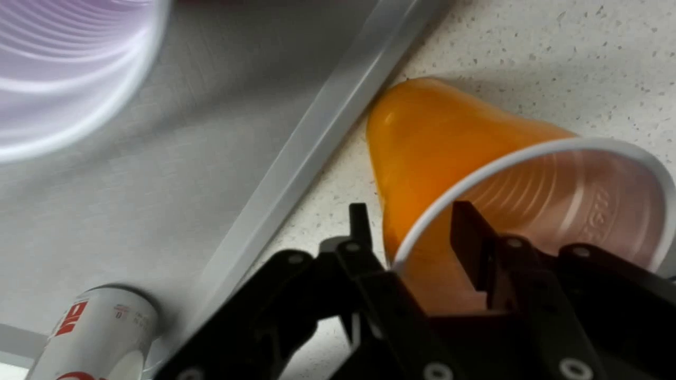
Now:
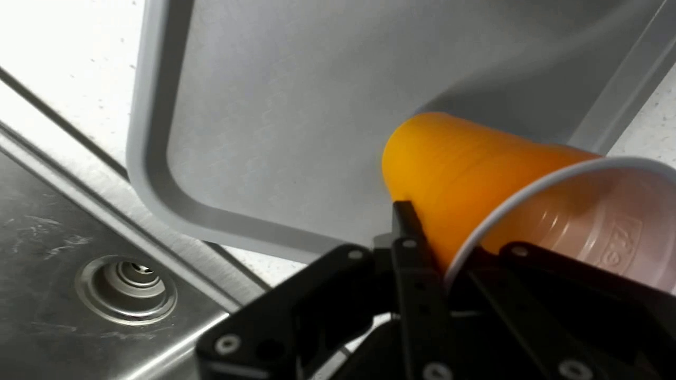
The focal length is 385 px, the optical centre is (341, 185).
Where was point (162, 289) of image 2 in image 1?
out of view
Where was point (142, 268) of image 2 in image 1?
out of view
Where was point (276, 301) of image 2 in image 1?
on the gripper
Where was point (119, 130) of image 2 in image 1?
out of view
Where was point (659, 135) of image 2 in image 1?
hidden
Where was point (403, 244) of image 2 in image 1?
on the gripper
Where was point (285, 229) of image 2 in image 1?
out of view
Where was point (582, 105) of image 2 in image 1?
[225, 214]
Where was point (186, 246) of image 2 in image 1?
out of view
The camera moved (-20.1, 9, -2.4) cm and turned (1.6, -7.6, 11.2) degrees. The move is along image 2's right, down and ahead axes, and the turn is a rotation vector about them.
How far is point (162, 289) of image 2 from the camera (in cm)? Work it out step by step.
Match in image 1: out of view, so can't triangulate
Depth ≈ 51.9 cm
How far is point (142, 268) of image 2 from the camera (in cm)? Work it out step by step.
Match in image 1: out of view, so can't triangulate
Depth ≈ 51.1 cm
